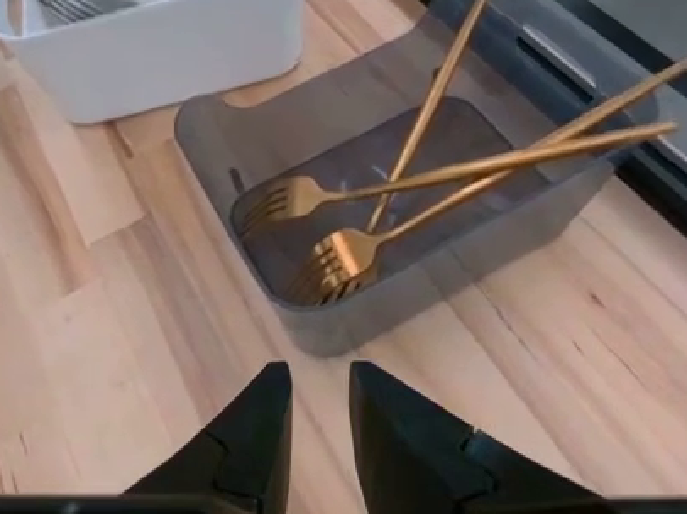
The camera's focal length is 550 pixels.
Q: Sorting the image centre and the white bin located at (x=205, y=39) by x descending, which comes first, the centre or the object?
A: the centre
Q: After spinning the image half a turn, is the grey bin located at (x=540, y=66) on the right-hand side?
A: no
